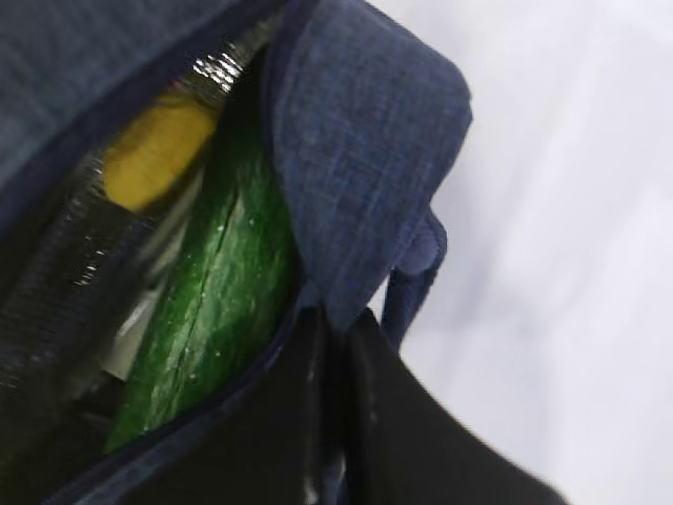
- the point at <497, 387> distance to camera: 349 millimeters
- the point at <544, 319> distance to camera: 361 millimeters
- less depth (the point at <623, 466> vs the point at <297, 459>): the point at <297, 459>
